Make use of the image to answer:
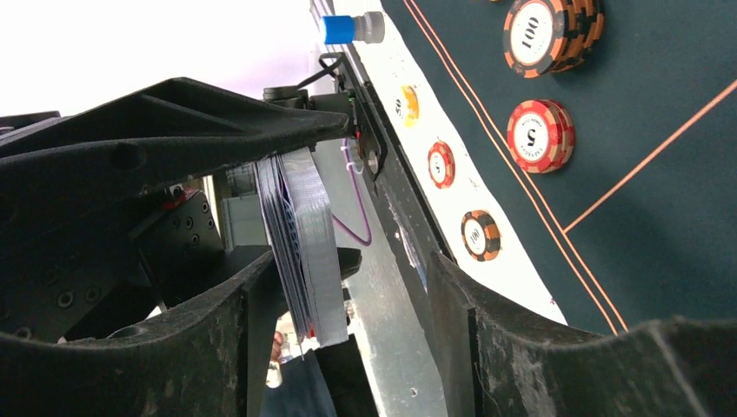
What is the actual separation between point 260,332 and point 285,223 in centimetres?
3.3

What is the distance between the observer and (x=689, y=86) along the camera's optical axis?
0.139m

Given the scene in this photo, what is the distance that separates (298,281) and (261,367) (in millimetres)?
28

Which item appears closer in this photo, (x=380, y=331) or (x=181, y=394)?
(x=181, y=394)

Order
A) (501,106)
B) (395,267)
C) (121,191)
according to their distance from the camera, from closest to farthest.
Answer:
(121,191), (501,106), (395,267)

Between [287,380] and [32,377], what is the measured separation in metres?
1.181

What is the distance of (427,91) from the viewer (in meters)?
0.334

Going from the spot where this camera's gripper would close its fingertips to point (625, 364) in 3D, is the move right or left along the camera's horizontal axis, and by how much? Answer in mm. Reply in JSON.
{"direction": "right", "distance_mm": 31}

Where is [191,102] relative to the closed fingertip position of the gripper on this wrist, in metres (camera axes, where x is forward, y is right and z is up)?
(0.007, -0.069, 0.064)

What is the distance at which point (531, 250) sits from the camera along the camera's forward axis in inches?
9.53

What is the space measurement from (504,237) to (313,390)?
0.952m

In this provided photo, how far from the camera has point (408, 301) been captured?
49.1 centimetres

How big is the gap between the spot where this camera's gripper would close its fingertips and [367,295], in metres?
0.570

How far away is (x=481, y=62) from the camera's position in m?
0.252

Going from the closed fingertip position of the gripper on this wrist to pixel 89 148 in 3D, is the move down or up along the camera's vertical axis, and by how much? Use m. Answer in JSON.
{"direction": "up", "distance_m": 0.036}

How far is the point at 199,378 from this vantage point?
0.072 meters

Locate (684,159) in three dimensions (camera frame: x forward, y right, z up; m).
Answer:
(0.145, 0.123, 0.020)

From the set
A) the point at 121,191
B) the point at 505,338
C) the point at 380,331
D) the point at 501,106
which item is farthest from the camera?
the point at 380,331

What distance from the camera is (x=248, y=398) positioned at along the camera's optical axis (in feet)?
0.331

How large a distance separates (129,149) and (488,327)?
0.113 meters

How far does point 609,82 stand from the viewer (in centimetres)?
16.9

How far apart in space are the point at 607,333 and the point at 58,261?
9.57 inches

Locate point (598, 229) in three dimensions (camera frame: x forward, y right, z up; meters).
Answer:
(0.190, 0.116, -0.010)

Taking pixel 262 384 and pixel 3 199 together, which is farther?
pixel 262 384

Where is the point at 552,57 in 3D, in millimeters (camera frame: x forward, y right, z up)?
(168, 81, 69)

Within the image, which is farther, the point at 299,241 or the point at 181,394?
the point at 299,241

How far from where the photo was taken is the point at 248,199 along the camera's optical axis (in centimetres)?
237.1
